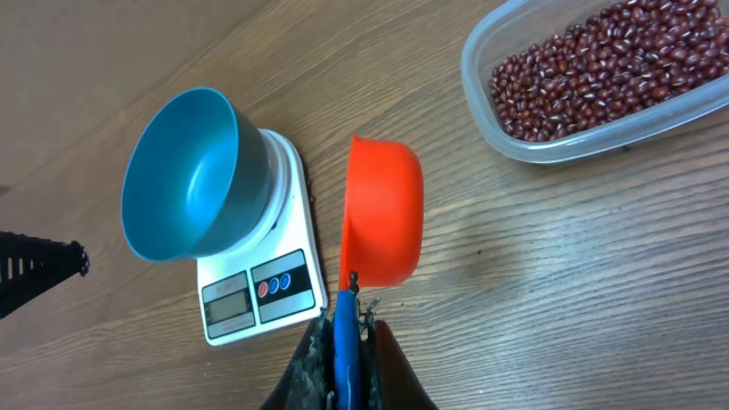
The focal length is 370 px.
**Question:** Depth of the surface at x=264, y=229 from the viewer?
A: 35.7 centimetres B: 72.0 centimetres
**Answer:** A

**Question:** If you measured straight from the surface at x=113, y=199 to the surface at x=478, y=27 with a ruler, what would you get?
A: 59.1 centimetres B: 31.6 centimetres
**Answer:** A

**Question:** What's the spatial distance between the surface at x=158, y=353 and the surface at x=303, y=273?
A: 6.5 centimetres B: 24.4 centimetres C: 12.6 centimetres
**Answer:** B

**Question:** How far does the surface at x=516, y=312 lie from the point of view of this shot?
A: 26.3 centimetres B: 2.6 centimetres C: 12.2 centimetres D: 5.7 centimetres
**Answer:** A

**Question:** Is distance camera to the surface at x=478, y=27 smaller than 50 centimetres?
A: No B: Yes
**Answer:** B

**Question:** checking depth order, the surface at x=113, y=199 or the surface at x=303, y=273 nearer the camera?
A: the surface at x=303, y=273 B: the surface at x=113, y=199
**Answer:** A

